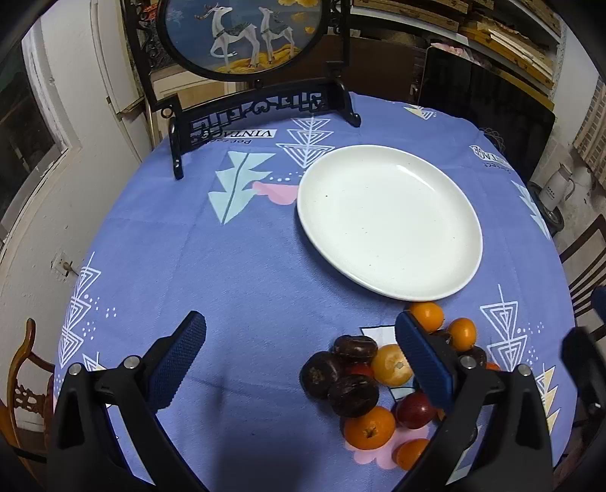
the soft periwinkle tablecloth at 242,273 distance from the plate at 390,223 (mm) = 194
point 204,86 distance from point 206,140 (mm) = 874
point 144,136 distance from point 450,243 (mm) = 1624
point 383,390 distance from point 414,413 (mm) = 44
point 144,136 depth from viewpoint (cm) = 111.3
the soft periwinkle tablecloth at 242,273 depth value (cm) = 25.8
